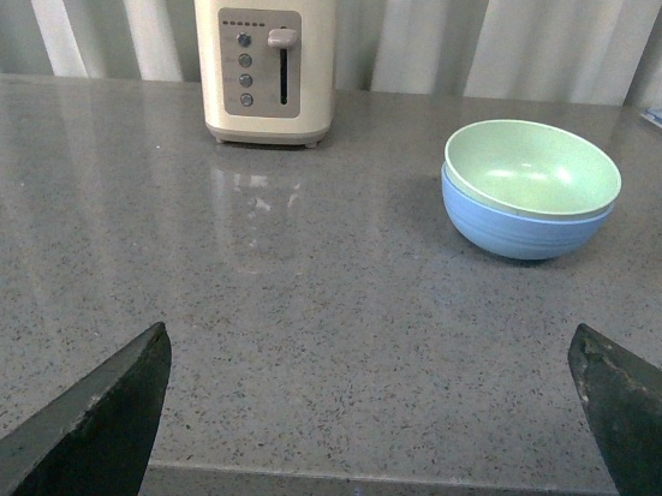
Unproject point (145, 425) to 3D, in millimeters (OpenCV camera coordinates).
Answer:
(-34, 33, 88)

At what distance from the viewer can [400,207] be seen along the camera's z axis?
460mm

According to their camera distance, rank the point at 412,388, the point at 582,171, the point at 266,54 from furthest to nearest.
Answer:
the point at 266,54 → the point at 582,171 → the point at 412,388

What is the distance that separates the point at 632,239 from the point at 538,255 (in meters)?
0.13

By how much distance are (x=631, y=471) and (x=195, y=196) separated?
1.405 ft

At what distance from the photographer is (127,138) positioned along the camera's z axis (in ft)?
1.90

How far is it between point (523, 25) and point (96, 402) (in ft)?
2.71

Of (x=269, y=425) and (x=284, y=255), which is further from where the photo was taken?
(x=284, y=255)

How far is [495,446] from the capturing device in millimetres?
251

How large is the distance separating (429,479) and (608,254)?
10.95 inches

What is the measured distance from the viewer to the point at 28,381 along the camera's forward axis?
270mm

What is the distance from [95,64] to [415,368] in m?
0.77

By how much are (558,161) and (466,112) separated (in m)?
0.32

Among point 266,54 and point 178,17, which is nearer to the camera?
point 266,54

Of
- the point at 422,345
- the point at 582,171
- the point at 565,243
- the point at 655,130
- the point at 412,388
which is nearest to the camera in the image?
the point at 412,388

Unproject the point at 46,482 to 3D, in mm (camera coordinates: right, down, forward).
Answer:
(-37, 31, 62)

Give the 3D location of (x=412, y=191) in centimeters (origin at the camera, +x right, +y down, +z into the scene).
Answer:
(8.3, -5.7, 48.8)

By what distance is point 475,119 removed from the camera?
27.51 inches

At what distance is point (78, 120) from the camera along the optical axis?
62.5 centimetres

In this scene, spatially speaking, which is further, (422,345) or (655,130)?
(655,130)

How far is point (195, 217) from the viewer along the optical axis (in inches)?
16.78

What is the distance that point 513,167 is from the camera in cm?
44.9

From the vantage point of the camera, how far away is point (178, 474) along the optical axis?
9.22 inches
